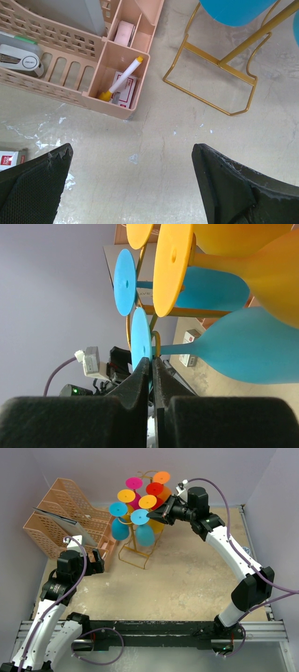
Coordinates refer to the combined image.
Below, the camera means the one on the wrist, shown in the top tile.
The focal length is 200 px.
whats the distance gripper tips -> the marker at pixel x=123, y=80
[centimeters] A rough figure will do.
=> 17 centimeters
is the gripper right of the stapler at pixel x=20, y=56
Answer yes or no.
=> yes
